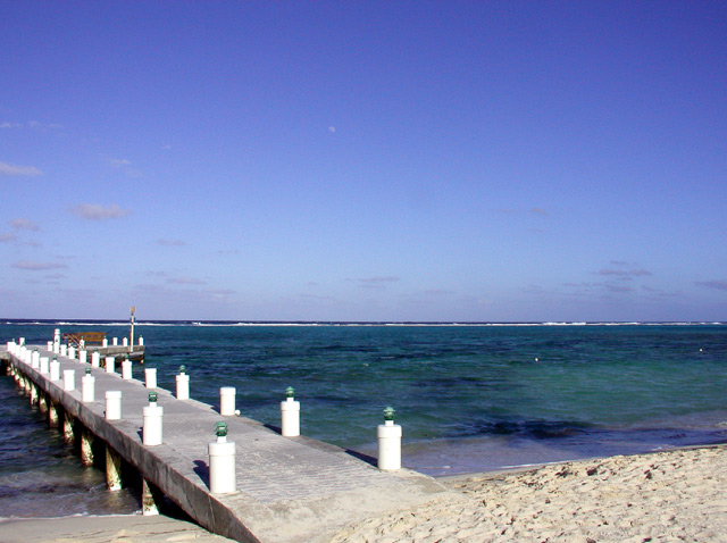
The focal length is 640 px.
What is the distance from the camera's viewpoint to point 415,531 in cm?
650

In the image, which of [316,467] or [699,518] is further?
[316,467]

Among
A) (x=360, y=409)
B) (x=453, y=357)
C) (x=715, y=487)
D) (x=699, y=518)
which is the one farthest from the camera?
(x=453, y=357)

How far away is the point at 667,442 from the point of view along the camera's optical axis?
16.9m

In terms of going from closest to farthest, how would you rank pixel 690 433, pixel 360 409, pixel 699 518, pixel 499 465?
pixel 699 518 < pixel 499 465 < pixel 690 433 < pixel 360 409

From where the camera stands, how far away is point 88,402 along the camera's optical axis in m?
14.9

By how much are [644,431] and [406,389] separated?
13625mm

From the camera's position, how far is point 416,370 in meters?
42.5

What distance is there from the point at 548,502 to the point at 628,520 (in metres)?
1.13

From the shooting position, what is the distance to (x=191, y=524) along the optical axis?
318 inches

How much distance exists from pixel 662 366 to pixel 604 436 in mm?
30662

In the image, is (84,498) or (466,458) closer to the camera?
(84,498)

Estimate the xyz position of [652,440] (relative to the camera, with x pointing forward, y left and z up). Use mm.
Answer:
(17344, -7843, -4576)

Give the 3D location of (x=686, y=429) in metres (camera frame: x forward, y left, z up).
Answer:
(19.28, -9.75, -4.78)

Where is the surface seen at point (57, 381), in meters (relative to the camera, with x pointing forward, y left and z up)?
(20.12, 9.64, -3.45)

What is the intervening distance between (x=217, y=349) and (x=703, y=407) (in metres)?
53.0

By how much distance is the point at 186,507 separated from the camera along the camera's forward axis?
26.6ft

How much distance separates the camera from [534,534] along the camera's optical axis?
21.0 feet

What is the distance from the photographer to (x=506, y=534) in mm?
6418

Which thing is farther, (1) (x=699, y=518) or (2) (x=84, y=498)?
(2) (x=84, y=498)

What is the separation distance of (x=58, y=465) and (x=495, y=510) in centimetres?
1110

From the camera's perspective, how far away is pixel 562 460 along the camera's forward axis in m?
14.5

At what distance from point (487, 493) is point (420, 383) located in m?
26.0
